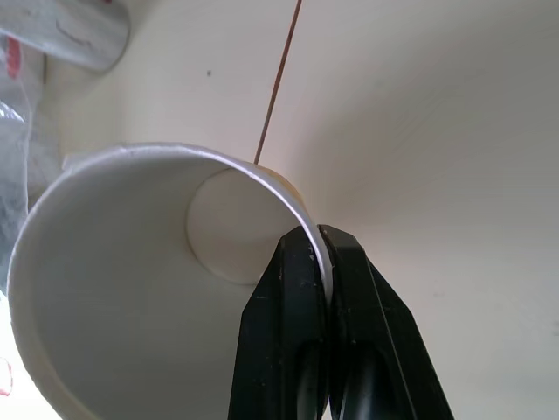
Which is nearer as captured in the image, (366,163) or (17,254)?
(17,254)

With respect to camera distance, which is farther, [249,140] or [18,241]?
[249,140]

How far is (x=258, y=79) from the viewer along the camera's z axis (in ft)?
0.574

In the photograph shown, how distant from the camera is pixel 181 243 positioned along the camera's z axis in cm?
14.9

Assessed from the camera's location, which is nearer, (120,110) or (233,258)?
(233,258)

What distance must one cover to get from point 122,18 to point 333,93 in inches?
5.88

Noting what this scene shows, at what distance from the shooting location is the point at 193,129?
189mm

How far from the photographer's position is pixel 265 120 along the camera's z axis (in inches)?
6.76

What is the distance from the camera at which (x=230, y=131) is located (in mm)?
179

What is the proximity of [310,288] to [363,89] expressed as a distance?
0.372ft

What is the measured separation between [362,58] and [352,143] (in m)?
0.038

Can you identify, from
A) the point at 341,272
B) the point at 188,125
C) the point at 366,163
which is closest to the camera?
the point at 341,272

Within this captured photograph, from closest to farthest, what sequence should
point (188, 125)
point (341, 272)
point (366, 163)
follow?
point (341, 272)
point (366, 163)
point (188, 125)

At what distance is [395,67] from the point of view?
0.146m

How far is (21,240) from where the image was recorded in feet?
0.226

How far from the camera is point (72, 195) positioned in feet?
0.232

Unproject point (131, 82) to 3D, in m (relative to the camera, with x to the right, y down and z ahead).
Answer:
(-0.093, -0.081, 0.216)

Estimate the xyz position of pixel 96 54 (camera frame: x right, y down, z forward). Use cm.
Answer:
(-10.8, -9.3, 20.2)

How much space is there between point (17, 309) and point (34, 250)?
0.040ft

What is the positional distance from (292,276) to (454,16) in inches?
5.19

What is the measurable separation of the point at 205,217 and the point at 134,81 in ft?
0.395

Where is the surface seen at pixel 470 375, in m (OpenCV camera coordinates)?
(0.071, 0.061, 0.127)

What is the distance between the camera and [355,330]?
6.0cm
